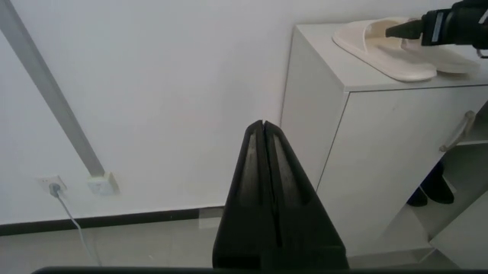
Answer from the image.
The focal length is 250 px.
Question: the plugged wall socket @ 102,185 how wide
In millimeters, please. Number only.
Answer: 83

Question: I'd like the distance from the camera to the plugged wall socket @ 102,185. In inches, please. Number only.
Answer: 31.9

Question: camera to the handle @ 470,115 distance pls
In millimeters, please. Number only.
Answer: 425

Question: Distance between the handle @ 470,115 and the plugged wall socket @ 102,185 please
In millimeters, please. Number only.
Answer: 958

